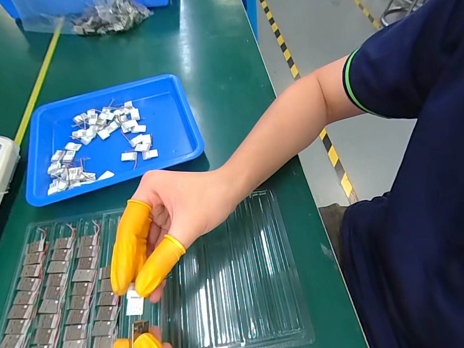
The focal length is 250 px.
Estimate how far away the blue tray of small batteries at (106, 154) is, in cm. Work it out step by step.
Edges: (26, 176), (197, 123)
Physical size ≈ 24.6 cm
Apparent size = √((197 − 26)² + (176 − 123)²) = 179 px
Depth = focal length × physical size ÷ apparent size = 250 × 24.6 ÷ 179 = 34.4 cm
